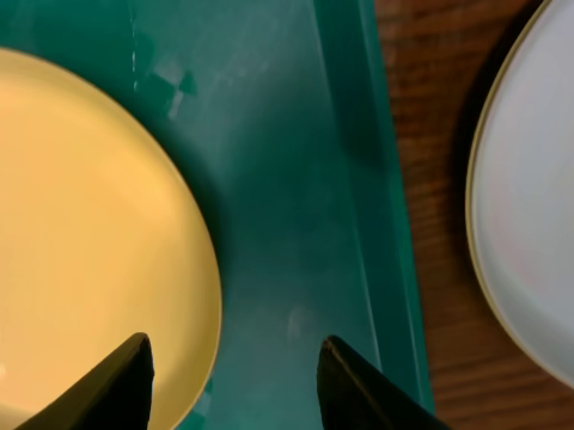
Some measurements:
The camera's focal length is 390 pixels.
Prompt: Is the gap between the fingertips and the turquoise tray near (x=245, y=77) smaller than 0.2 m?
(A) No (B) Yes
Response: (B) Yes

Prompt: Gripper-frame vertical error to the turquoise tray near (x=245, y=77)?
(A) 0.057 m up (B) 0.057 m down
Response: (A) 0.057 m up

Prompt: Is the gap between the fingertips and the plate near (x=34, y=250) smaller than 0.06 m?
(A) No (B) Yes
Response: (A) No

